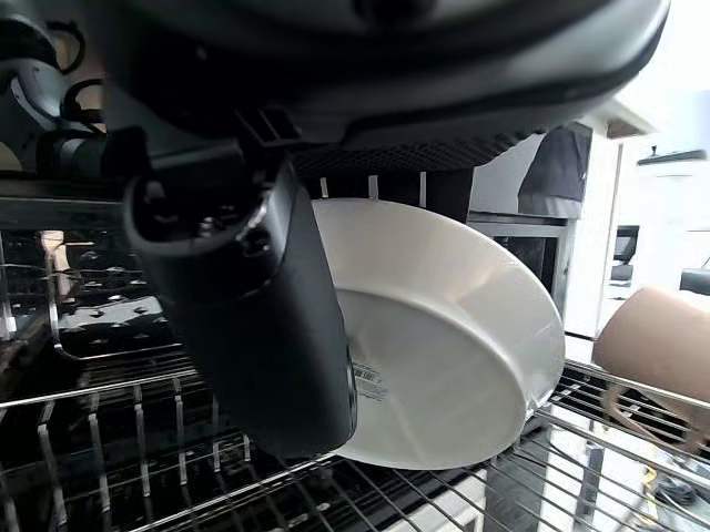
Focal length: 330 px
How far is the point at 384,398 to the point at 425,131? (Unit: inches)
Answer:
Around 4.1 in.
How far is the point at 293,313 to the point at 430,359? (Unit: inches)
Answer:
Around 2.5 in.
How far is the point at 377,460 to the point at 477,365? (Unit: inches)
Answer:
Around 3.5 in.
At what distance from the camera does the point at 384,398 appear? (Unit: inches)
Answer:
Around 5.0 in.
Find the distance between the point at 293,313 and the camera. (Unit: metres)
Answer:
Around 0.062 m.
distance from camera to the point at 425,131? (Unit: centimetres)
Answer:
Around 5.2 cm.
